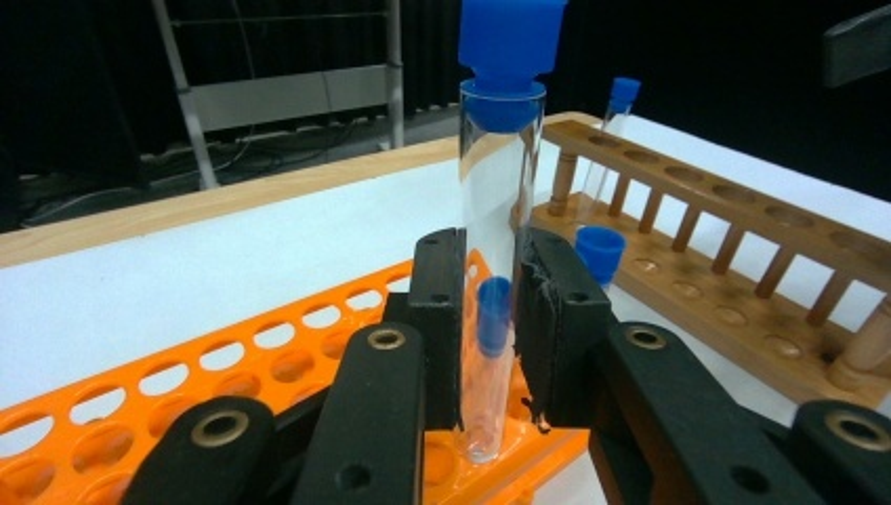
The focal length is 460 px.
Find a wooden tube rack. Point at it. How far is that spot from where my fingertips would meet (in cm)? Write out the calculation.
Where the fingertips would meet: at (484, 283), depth ≈ 11.4 cm
Wooden tube rack: at (818, 360), depth ≈ 24.9 cm
Ahead = object depth - fingertip depth = 24.9 - 11.4 = 13.5 cm
Right of the fingertips ≈ 19.6 cm
Down from the fingertips ≈ 5.2 cm
Total distance = sqrt(ahead^2 + right^2 + down^2) = sqrt(13.5^2 + 19.6^2 + 5.2^2) = 24.4 cm
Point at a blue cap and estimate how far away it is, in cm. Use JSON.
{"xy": [492, 295], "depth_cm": 8.1}
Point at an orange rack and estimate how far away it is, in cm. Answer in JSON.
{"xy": [267, 360], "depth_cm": 19.1}
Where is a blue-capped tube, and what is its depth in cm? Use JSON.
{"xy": [509, 26], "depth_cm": 5.6}
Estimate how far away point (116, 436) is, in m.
0.16
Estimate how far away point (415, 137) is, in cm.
221.9
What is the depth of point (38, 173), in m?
1.57
